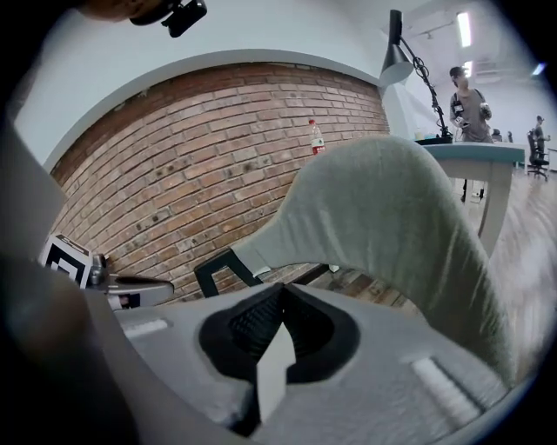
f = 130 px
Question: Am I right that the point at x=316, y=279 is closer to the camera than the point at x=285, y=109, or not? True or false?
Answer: false

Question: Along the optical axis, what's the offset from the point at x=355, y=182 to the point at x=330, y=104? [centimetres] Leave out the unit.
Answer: 47.8

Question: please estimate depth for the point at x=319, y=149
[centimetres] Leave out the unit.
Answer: 59.3

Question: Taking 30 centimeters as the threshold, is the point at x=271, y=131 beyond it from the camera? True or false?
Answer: true

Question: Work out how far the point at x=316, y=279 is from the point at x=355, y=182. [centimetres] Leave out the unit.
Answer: 84.8

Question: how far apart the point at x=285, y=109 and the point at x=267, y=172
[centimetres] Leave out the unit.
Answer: 38.5

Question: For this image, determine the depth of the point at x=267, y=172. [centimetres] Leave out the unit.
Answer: 63.7

